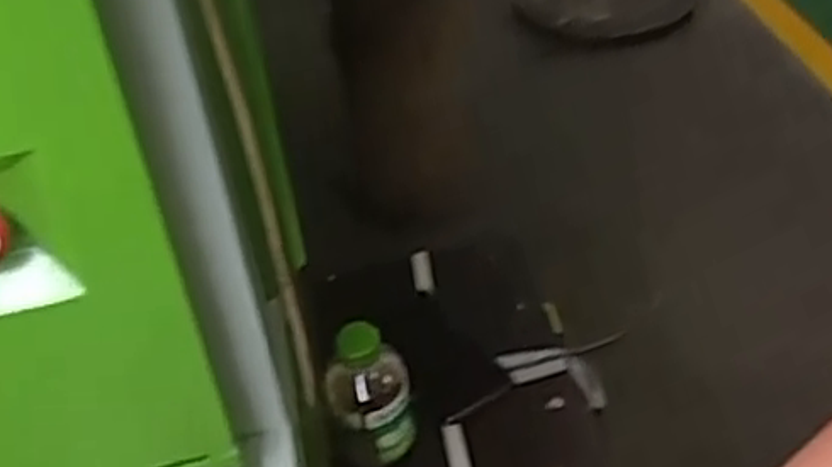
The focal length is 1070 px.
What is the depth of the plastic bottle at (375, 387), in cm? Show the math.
Endpoints: (355, 320), (379, 466)
True size: about 13.0 cm
Apparent size = sqrt((379 - 355)^2 + (466 - 320)^2) = 148 px
Depth = focal length * true size / apparent size = 1070 * 13.0 / 148 = 94.0 cm
